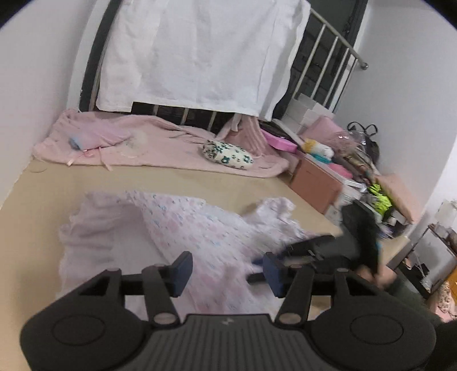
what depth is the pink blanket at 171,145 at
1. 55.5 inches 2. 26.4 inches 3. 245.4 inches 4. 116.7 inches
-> 2
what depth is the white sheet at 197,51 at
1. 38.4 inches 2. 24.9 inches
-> 2
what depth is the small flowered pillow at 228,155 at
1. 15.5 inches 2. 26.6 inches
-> 2
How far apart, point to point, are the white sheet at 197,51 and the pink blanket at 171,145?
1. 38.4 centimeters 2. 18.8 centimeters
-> 1
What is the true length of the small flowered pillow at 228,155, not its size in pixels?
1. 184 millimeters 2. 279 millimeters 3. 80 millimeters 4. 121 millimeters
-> 1
